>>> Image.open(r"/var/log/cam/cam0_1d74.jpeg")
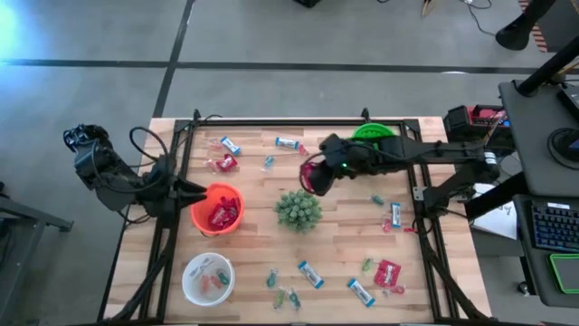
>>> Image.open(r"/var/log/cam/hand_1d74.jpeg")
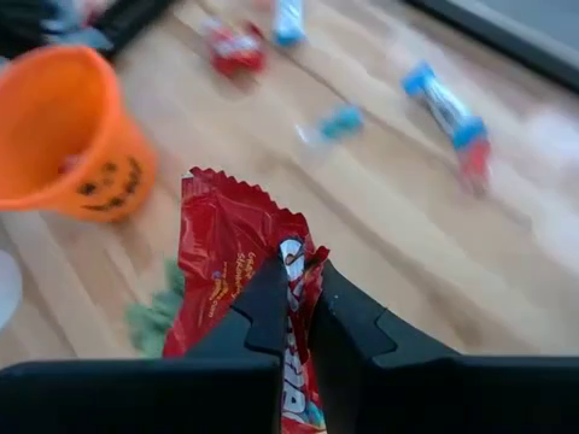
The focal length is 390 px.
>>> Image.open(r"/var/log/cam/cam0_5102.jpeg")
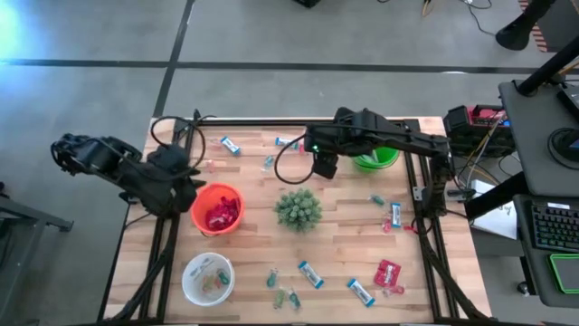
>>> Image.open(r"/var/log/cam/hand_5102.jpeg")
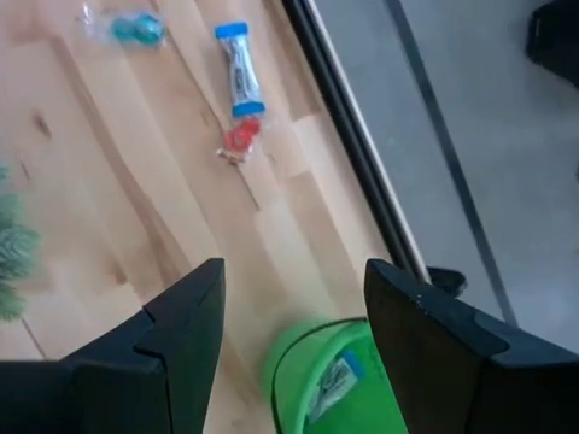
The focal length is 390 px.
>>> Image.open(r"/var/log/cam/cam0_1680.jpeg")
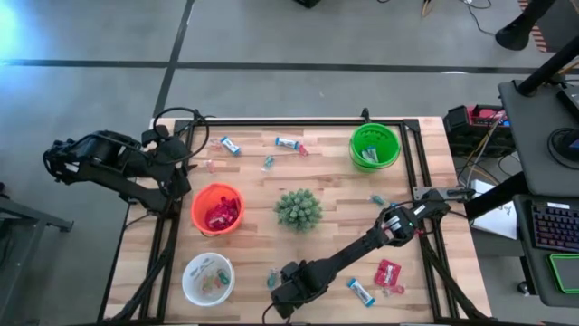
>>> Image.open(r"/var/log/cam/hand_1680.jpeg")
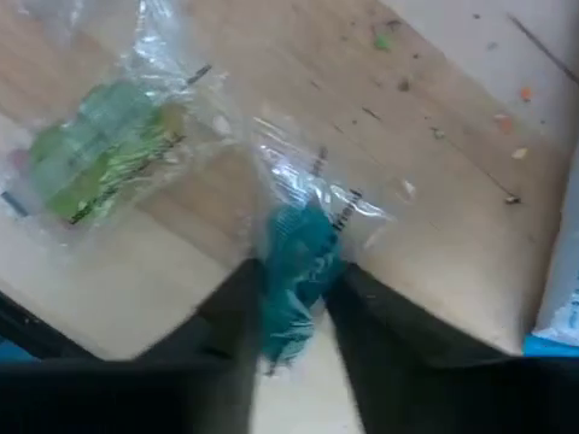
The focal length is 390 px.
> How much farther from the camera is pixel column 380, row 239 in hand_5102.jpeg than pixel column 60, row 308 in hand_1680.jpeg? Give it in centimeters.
36.4 cm.
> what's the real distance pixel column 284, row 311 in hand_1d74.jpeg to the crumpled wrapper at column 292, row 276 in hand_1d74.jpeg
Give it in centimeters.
2.2 cm.
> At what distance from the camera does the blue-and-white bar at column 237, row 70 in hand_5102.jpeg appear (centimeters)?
38.2 cm.
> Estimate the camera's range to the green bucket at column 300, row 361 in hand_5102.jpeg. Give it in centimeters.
29.7 cm.
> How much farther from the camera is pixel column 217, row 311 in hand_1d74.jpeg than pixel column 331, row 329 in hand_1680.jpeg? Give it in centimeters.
2.1 cm.
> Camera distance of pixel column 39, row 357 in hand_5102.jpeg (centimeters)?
31.2 cm.
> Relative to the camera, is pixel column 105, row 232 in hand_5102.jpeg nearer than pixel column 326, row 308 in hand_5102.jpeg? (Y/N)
Y.
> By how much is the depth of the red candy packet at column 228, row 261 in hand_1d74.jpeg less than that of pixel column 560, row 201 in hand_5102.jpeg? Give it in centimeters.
193.4 cm.
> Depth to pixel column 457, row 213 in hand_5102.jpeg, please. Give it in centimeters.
172.6 cm.
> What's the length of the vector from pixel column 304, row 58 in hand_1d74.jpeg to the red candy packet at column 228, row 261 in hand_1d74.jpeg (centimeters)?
40.4 cm.
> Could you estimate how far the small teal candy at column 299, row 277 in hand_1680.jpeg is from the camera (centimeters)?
8.6 cm.
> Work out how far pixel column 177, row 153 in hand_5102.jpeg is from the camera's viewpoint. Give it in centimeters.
37.1 cm.
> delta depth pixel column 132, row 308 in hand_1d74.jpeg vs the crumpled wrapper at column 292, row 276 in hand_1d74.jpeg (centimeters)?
30.6 cm.
